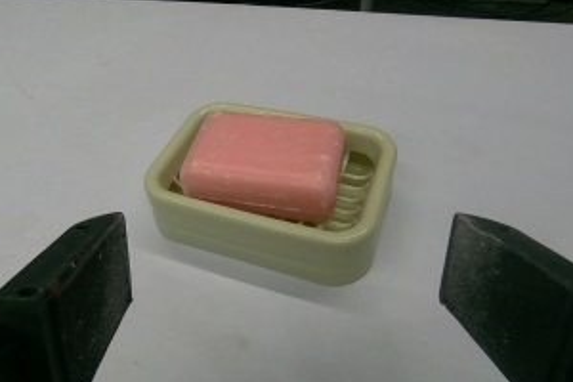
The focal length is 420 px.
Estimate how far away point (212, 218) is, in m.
0.201
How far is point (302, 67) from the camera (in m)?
0.326
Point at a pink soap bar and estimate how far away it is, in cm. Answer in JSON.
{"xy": [262, 165], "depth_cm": 19.7}
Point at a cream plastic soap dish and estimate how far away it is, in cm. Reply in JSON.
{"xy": [321, 253], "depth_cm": 18.7}
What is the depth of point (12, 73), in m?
0.366
